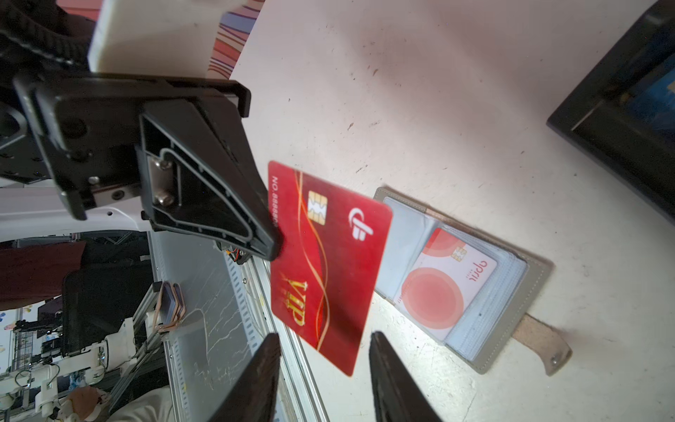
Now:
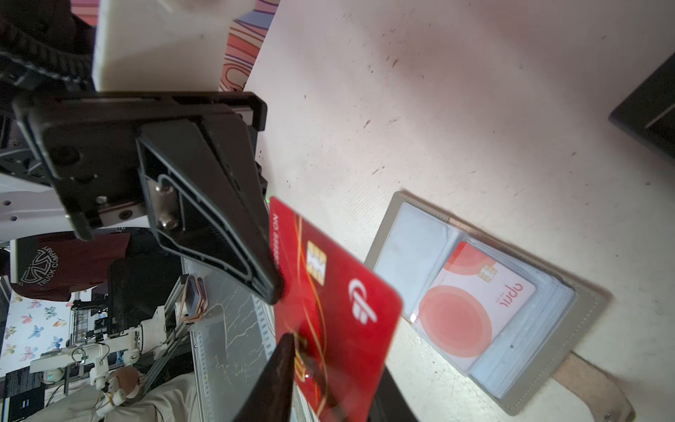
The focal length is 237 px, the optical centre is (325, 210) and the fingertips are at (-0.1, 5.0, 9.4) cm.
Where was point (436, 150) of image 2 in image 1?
[413, 150]
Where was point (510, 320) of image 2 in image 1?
[477, 292]
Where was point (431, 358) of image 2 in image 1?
[413, 334]
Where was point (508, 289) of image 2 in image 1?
[475, 266]
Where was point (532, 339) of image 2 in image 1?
[496, 306]
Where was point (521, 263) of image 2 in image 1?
[485, 243]
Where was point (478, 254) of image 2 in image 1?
[451, 238]
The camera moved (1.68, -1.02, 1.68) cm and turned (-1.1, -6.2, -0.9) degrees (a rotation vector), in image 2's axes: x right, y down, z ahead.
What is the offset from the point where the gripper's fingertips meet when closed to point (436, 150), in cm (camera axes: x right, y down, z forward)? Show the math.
In image 1: (413, 150)
Lens distortion: small
Without the rotation = (413, 150) rotated by (1.1, 6.2, 0.9) degrees = (445, 144)
Disparity in x = 445 - 436 = 9 px, too small to triangulate
Depth: about 22.2 cm
Right of the camera: about 10.4 cm
Down from the camera: about -5.3 cm
Offset = (right, down, depth) - fingertips = (10.4, -5.3, 22.2) - (-0.1, 5.0, 9.4) = (10.5, -10.3, 12.8) cm
Would closing now pinch that exact spot? no
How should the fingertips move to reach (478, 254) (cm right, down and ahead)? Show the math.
In image 1: (451, 238)
Lens distortion: small, but non-square pixels can throw off triangulation
Depth: about 18.4 cm
Right of the camera: about 11.9 cm
Down from the camera: about 3.2 cm
Offset = (right, down, depth) - fingertips = (11.9, 3.2, 18.4) - (-0.1, 5.0, 9.4) = (12.0, -1.8, 9.0) cm
Would closing now pinch that exact spot? no
